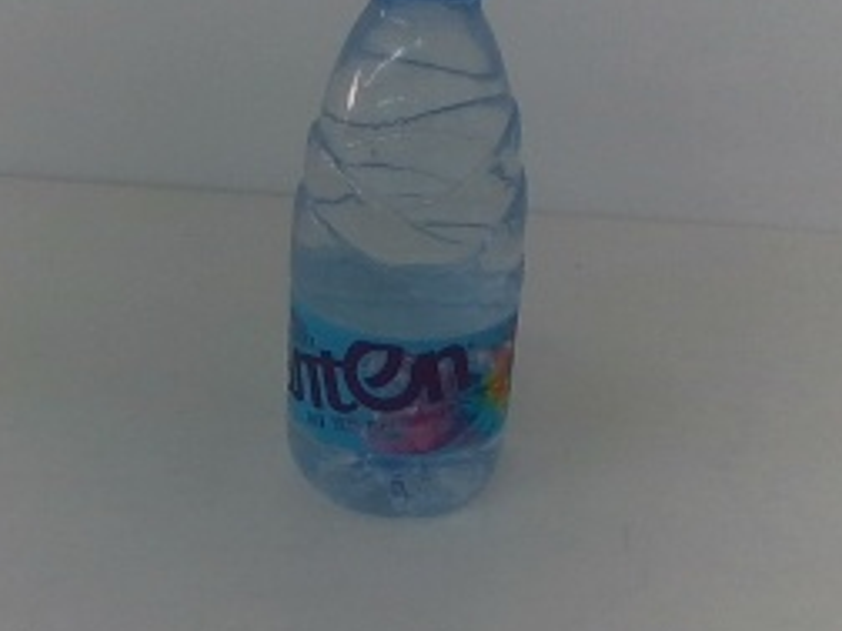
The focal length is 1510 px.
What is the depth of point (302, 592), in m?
0.407
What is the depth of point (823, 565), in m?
0.428
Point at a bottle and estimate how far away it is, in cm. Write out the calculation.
Location: (409, 201)
Endpoints: (297, 206), (524, 217)
Apparent span = sqrt((524 - 297)^2 + (217 - 206)^2) = 227 px
Physical span ≈ 6.2 cm
Distance from the camera = focal length * physical span / apparent span = 1510 * 6.2 / 227 = 41.2 cm
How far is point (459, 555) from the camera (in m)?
0.426
